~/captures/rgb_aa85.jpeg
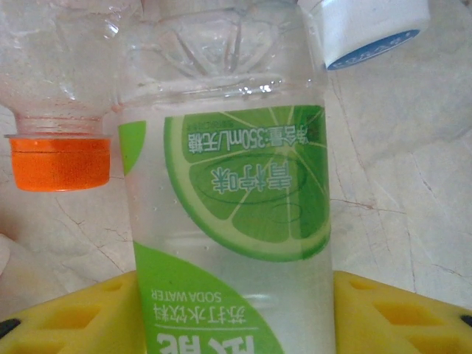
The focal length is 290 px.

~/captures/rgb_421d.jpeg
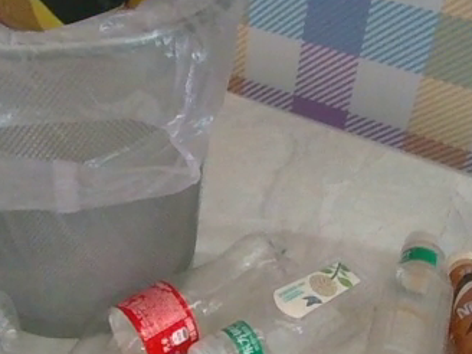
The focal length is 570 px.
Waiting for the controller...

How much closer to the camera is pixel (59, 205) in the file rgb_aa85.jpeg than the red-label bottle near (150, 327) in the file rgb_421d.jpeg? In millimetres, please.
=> 291 mm
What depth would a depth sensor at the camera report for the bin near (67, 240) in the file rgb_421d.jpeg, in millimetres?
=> 402 mm
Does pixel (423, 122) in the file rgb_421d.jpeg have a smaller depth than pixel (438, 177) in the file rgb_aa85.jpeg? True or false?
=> False
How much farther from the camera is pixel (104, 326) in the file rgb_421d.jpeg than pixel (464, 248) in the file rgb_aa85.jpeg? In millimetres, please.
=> 362 mm
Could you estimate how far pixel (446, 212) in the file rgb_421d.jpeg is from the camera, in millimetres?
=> 646 mm
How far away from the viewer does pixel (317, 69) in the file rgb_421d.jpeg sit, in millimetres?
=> 825 mm
